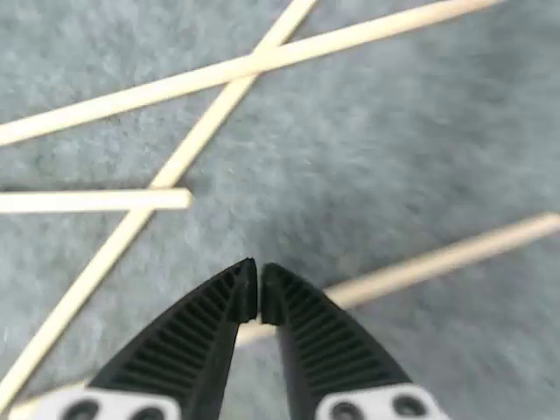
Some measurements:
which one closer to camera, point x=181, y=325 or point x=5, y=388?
point x=181, y=325

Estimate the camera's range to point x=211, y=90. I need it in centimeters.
12.6 cm

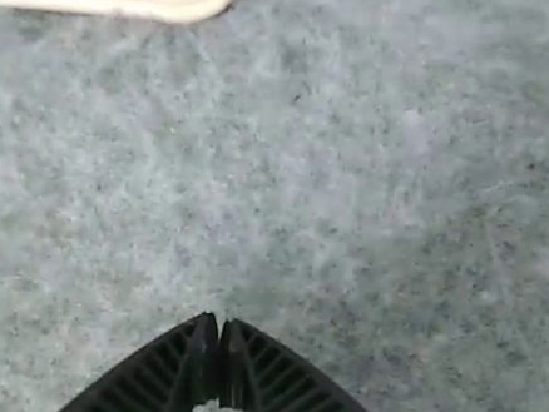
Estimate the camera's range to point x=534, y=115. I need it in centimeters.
14.8 cm

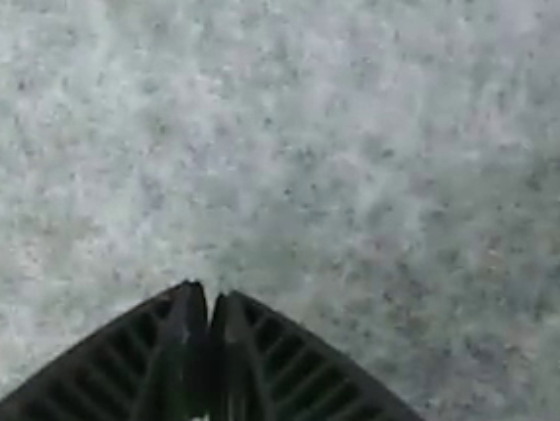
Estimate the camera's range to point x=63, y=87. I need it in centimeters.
14.7 cm

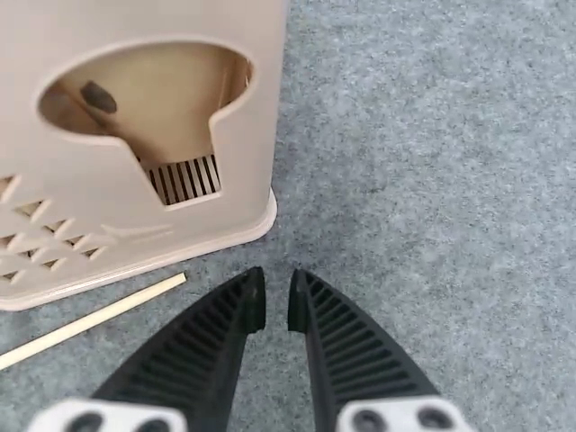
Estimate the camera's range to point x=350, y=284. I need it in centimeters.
20.4 cm

